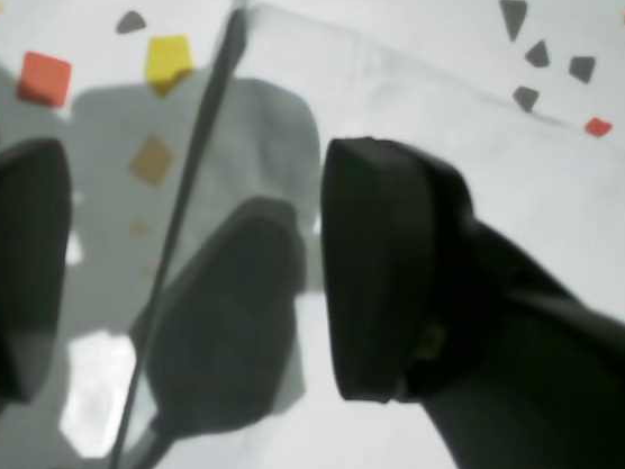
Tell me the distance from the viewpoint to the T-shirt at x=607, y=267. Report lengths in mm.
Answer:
180 mm
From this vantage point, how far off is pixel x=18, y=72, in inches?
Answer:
4.3 in
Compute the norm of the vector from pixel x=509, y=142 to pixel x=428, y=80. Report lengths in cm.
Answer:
2.8 cm
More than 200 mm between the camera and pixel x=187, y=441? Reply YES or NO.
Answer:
NO
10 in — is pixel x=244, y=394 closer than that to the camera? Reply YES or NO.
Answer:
YES
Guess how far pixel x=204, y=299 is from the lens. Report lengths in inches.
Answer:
5.1 in
